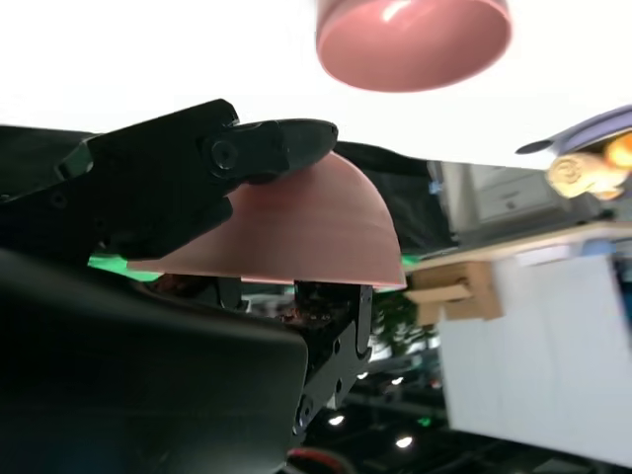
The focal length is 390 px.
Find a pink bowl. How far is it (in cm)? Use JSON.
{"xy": [378, 44], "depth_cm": 30.6}
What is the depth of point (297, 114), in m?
0.470
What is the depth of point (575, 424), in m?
1.724
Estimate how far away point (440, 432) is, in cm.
381.5
